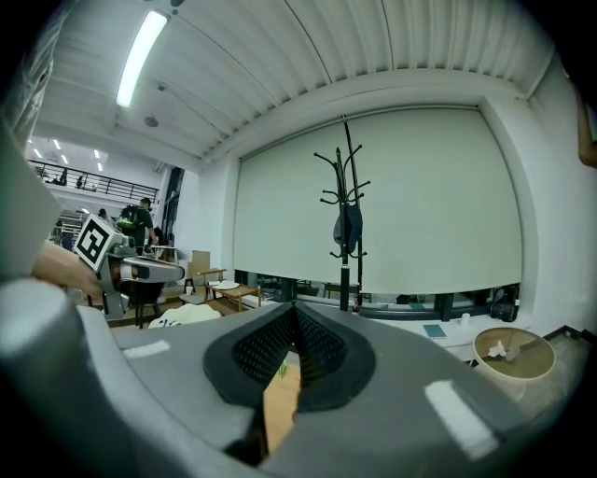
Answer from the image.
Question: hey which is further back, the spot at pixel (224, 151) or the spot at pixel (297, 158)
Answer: The spot at pixel (224, 151).

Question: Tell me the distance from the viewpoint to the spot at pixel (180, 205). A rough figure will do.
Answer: 2.8 metres.

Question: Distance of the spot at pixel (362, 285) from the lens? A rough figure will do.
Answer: 1.1 metres.

